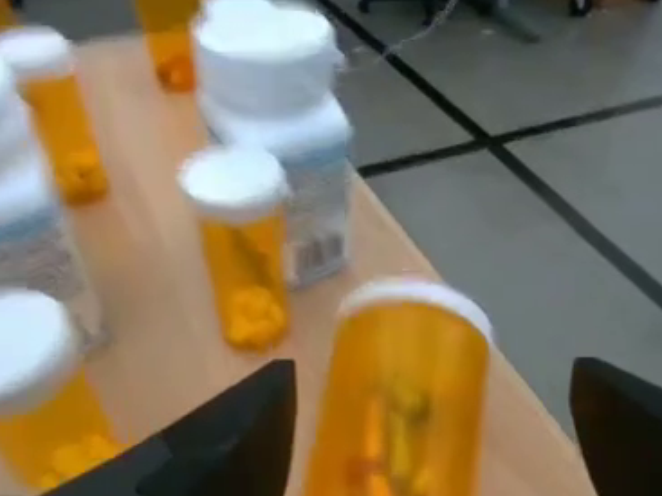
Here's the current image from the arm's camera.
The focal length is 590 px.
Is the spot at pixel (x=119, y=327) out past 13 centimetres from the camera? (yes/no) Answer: yes
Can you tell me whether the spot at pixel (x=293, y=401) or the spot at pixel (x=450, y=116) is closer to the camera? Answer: The spot at pixel (x=293, y=401) is closer.
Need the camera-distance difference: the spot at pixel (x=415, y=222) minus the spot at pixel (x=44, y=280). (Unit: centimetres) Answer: My estimate is 159.0 centimetres.
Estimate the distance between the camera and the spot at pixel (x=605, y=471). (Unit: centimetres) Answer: Looks like 8.7 centimetres.
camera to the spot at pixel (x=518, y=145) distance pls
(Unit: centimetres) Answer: It's roughly 206.9 centimetres from the lens.
